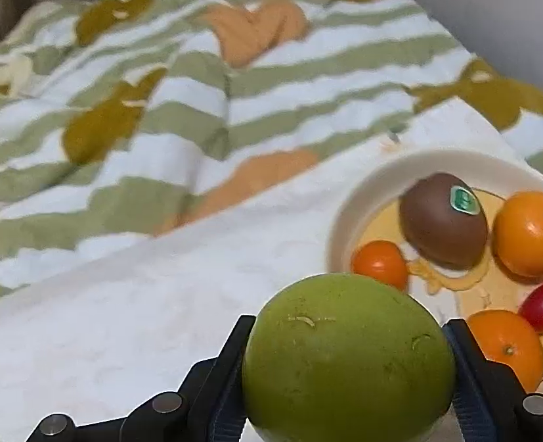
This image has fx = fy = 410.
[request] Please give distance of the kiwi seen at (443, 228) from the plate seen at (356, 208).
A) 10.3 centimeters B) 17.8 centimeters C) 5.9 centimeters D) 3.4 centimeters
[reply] C) 5.9 centimeters
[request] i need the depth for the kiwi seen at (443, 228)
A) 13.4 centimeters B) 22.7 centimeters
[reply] B) 22.7 centimeters
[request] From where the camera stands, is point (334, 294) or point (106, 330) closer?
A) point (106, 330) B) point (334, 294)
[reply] B) point (334, 294)
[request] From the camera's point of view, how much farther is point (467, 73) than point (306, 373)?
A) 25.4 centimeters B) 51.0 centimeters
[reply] B) 51.0 centimeters
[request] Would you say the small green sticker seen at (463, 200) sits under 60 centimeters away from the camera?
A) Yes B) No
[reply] A) Yes
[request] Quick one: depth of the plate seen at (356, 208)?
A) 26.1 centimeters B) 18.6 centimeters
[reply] A) 26.1 centimeters
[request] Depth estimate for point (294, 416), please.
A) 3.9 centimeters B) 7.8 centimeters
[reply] B) 7.8 centimeters
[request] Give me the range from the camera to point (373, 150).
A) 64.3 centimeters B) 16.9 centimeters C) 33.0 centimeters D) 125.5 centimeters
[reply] C) 33.0 centimeters
